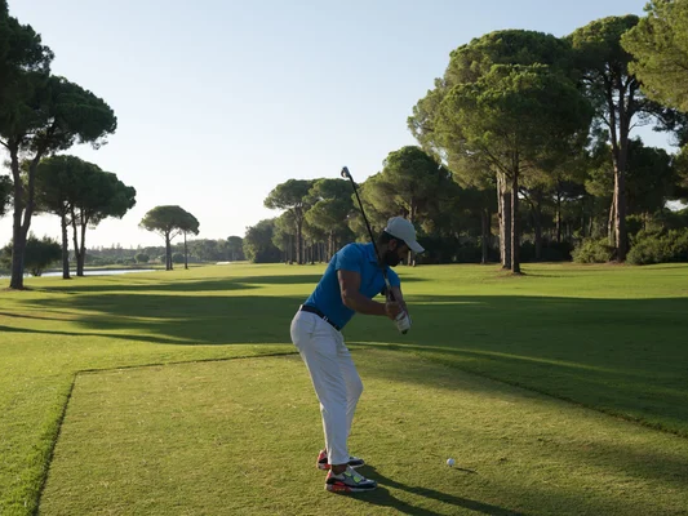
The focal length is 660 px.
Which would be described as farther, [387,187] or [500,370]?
[387,187]

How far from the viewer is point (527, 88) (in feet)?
130

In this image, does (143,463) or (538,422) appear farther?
(538,422)

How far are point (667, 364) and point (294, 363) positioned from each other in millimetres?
5963

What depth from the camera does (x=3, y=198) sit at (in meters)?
58.5

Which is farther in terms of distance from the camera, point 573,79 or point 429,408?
point 573,79

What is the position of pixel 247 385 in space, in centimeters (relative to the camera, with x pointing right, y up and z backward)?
(-137, -180, -933)

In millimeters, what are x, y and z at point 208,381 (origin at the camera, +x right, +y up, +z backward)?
(-2019, -1836, -9826)

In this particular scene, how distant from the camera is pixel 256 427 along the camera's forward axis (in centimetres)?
694

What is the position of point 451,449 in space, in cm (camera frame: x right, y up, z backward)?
(98, -176, -605)

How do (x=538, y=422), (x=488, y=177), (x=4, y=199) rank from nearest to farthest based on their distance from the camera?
(x=538, y=422), (x=488, y=177), (x=4, y=199)

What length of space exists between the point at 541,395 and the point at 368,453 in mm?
3146

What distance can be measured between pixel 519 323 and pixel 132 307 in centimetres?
1732

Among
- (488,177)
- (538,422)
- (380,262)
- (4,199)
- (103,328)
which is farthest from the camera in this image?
(4,199)

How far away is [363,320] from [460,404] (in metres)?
11.9

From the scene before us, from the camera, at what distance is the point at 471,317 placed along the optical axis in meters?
18.8

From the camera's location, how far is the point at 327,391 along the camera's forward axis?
539cm

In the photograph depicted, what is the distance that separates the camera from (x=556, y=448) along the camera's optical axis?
19.7ft

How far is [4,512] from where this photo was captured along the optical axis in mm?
4707

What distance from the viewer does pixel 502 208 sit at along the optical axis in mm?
49840

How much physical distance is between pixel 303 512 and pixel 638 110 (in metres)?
53.2

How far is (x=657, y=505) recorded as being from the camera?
4601 mm

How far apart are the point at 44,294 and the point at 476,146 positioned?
28073 mm
